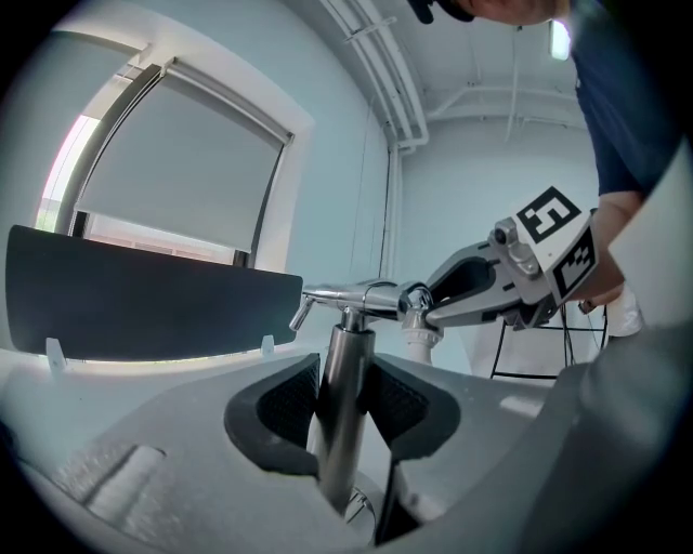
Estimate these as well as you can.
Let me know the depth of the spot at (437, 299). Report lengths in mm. Roughly 198 mm
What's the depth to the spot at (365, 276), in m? Roughly 1.228 m
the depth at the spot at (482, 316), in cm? Roughly 13.2 cm
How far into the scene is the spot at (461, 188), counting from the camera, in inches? Roughly 58.5 in
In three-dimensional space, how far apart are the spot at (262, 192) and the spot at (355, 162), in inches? Roughly 27.0 in
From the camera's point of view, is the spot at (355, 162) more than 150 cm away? No
